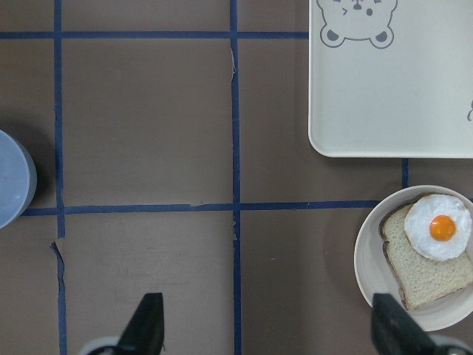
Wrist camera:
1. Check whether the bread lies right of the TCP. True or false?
True
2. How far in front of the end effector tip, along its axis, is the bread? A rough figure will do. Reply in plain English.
Roughly 30 cm ahead of the tips.
